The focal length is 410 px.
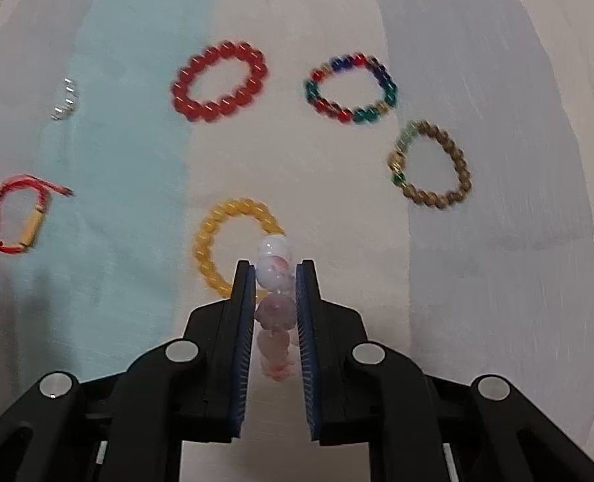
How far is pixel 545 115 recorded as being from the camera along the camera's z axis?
0.868ft

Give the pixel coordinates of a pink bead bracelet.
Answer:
(273, 273)

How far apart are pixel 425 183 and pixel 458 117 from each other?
0.060 m

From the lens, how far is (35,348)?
25.2cm

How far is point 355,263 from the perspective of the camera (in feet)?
0.826

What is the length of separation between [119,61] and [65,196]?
131mm

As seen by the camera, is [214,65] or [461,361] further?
[214,65]

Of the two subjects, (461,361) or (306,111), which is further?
(306,111)

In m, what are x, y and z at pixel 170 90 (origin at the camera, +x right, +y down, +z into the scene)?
(-0.098, -0.115, 0.289)

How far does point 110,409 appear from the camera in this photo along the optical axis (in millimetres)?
66

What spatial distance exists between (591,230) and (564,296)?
5.5 cm

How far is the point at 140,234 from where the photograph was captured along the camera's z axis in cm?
26.6

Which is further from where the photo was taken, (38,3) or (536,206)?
(38,3)

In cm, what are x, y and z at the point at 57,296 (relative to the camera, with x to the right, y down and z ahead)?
(-17.2, 4.6, 25.9)

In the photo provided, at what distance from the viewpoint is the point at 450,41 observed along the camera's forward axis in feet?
0.943

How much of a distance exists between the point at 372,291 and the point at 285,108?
142mm

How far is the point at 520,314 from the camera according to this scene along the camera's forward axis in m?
0.235

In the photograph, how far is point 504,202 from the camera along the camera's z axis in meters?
0.252
